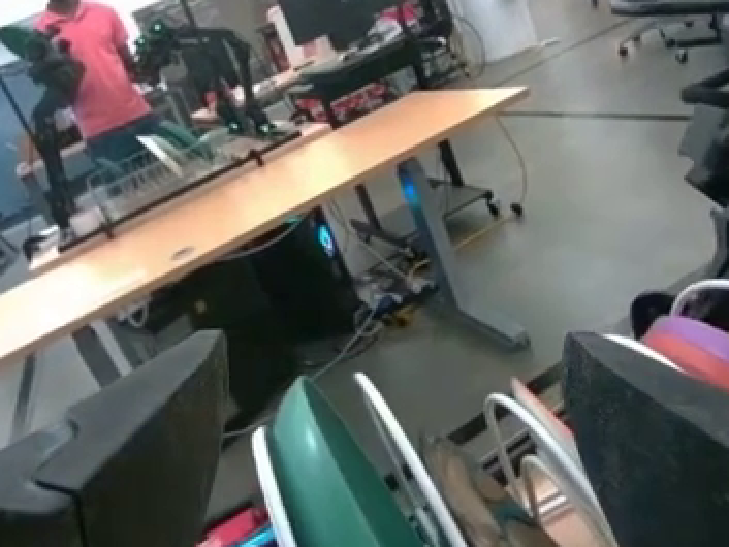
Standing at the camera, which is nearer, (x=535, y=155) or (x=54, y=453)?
(x=54, y=453)

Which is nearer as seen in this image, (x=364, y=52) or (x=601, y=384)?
(x=601, y=384)

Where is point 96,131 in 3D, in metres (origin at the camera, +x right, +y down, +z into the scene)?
(-1.063, -0.564, 2.577)

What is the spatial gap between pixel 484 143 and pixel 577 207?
50.66 inches

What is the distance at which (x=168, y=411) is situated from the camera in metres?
0.077

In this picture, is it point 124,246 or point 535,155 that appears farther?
point 535,155

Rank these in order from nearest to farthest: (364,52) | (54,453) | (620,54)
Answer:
(54,453), (364,52), (620,54)

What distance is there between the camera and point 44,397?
11.009ft

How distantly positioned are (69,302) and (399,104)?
4.558 feet

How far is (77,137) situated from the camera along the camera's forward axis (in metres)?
2.589

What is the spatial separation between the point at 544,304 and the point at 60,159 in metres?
1.888

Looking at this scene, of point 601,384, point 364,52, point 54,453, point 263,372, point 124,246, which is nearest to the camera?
point 54,453

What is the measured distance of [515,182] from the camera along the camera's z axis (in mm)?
3534

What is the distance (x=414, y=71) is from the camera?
10.109 feet

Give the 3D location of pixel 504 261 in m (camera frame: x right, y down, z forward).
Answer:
(0.588, -0.055, 2.847)

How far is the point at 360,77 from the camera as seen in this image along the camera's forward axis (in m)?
2.862

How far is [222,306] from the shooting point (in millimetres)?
2340

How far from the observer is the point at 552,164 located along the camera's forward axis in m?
3.626

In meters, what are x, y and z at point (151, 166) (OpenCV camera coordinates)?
(-0.810, -0.410, 2.498)

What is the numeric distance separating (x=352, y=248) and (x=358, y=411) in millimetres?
1241

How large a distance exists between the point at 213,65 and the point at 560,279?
5.511 feet

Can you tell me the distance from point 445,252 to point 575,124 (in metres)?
2.049

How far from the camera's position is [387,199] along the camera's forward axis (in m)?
3.535
